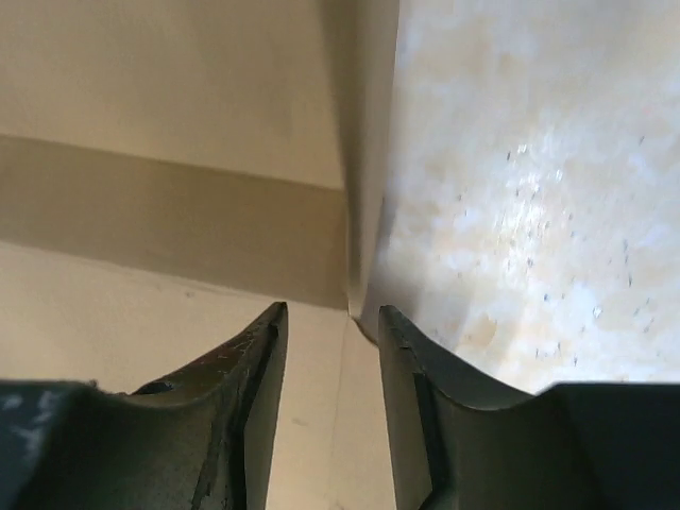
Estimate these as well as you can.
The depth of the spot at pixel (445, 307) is 223 millimeters.
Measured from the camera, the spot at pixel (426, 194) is 201 millimeters away.
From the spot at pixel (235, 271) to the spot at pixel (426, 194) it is 100 millimeters.
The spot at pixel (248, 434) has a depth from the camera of 80 millimeters.
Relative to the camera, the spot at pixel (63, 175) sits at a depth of 221 millimeters.
